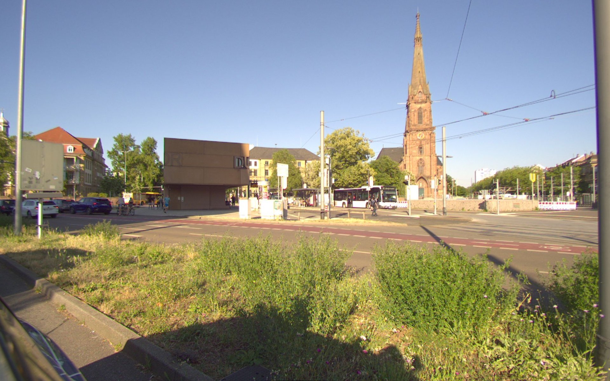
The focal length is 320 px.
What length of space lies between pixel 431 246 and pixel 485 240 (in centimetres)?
290

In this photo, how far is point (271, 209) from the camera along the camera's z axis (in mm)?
20749

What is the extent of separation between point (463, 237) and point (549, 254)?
11.8 ft

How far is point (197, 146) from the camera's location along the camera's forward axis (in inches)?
1354

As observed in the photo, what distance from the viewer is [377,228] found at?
51.3ft

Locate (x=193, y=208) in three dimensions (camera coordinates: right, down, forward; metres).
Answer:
(-12.59, 2.21, 37.41)

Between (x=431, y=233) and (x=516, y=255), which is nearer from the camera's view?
(x=516, y=255)

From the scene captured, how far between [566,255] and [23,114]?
60.6 ft

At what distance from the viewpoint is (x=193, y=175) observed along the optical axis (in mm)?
34147

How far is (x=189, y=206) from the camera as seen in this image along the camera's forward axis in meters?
37.2

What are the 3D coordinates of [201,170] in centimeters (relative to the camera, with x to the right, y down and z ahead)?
(-1077, -202, 3451)

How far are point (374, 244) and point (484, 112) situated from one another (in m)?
9.43

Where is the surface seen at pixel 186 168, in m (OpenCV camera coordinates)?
(-12.22, -2.23, 33.92)

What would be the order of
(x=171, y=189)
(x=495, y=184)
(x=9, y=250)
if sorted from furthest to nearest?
(x=171, y=189), (x=495, y=184), (x=9, y=250)

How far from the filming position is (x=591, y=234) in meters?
13.5

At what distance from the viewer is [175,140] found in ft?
110

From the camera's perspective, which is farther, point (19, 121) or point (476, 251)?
point (19, 121)

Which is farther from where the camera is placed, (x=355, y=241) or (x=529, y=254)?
(x=355, y=241)

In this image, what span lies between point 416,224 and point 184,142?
2546cm

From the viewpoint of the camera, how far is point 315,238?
11812 millimetres

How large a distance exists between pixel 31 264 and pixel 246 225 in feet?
37.2

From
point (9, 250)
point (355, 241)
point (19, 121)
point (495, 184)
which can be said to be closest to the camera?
point (9, 250)

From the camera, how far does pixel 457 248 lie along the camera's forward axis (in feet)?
31.8
